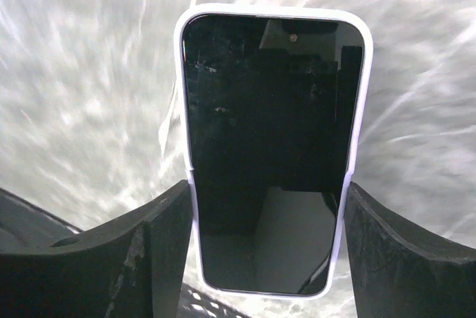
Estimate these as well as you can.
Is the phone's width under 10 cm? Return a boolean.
True
